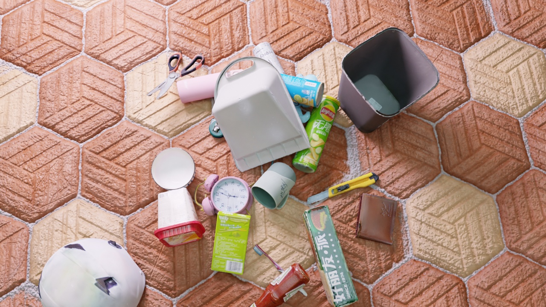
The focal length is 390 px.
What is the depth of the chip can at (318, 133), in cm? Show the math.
Opposite edges: (330, 96), (302, 171)
True size parallel to the image plane ≈ 22.5 cm
Apparent size = √((330 - 302)² + (171 - 96)²) = 80 px
Depth = focal length · true size / apparent size = 390 · 22.5 / 80 = 109.7 cm
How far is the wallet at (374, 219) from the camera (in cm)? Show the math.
Opposite edges: (380, 196), (373, 240)
True size parallel to the image plane ≈ 12.2 cm
Apparent size = √((380 - 373)² + (240 - 196)²) = 45 px
Depth = focal length · true size / apparent size = 390 · 12.2 / 45 = 105.7 cm
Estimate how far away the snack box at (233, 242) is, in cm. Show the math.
Opposite edges: (234, 213), (226, 272)
True size parallel to the image plane ≈ 15.4 cm
Apparent size = √((234 - 226)² + (272 - 213)²) = 60 px
Depth = focal length · true size / apparent size = 390 · 15.4 / 60 = 100.1 cm
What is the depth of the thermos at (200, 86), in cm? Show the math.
Opposite edges: (176, 87), (217, 78)
True size parallel to the image plane ≈ 11.9 cm
Apparent size = √((217 - 176)² + (87 - 78)²) = 42 px
Depth = focal length · true size / apparent size = 390 · 11.9 / 42 = 110.5 cm
